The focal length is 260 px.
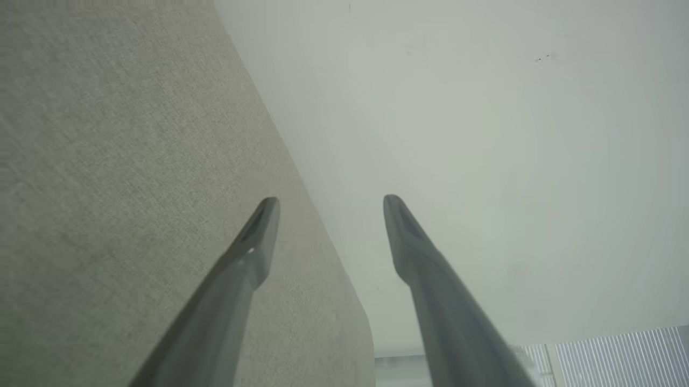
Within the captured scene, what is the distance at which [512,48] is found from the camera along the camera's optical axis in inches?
20.60

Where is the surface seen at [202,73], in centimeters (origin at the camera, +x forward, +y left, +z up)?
(26.1, 14.4, 11.3)

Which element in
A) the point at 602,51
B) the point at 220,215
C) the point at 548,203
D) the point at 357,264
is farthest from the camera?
the point at 357,264

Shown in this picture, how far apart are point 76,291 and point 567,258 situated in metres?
1.14

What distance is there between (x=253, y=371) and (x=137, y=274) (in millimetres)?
141

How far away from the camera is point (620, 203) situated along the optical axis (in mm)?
714

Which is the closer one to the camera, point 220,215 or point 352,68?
point 220,215

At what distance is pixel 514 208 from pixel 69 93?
2.910ft

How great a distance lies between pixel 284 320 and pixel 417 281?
26.7 cm

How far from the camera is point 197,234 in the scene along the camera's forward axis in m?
0.21

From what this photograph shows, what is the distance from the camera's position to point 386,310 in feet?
3.44

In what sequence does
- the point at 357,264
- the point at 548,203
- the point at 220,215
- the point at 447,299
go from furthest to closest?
the point at 357,264 > the point at 548,203 > the point at 220,215 > the point at 447,299

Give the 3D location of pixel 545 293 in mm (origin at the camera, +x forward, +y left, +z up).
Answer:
(946, -740, -403)

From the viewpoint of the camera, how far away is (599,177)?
672 mm

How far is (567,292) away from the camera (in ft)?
3.06

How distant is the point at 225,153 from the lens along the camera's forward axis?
263 millimetres

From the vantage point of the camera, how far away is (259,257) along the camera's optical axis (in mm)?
82

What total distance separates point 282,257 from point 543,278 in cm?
99.3

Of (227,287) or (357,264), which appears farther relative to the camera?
(357,264)

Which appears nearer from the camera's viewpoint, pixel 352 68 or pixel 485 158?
pixel 352 68

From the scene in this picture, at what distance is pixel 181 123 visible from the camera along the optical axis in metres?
0.21

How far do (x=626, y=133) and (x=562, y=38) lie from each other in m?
0.31

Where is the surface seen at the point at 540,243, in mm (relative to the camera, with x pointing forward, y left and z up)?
(811, -615, -185)
